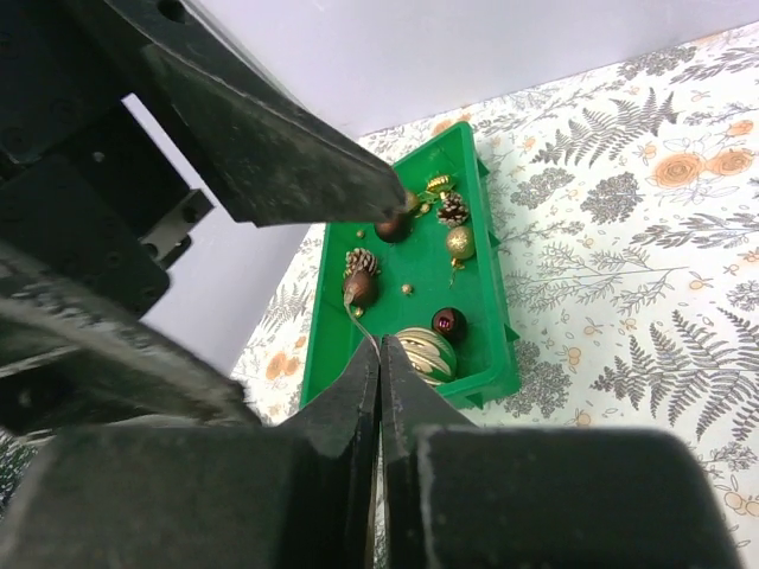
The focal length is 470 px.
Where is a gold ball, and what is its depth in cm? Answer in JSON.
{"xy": [460, 243], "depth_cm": 52.3}
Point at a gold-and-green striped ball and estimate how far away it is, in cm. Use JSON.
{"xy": [425, 353], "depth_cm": 42.8}
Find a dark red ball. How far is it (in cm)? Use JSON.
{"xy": [448, 323], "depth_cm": 47.4}
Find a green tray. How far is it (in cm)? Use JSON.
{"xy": [492, 308], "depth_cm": 40.9}
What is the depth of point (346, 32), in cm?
69.2
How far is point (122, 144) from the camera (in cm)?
14.9
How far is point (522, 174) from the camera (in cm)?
56.6
